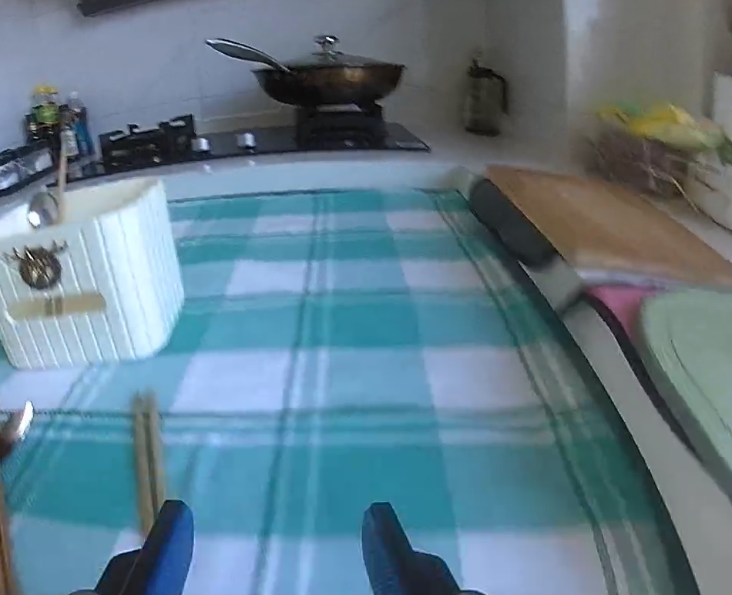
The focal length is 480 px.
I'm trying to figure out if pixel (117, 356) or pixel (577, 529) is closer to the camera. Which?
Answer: pixel (577, 529)
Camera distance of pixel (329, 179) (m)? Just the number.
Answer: 0.757
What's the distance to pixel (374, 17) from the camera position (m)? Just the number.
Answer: 1.137
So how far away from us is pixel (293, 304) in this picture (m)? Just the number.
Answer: 0.436
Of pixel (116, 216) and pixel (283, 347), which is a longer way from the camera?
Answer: pixel (283, 347)
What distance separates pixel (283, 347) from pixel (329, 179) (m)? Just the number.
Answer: 0.452
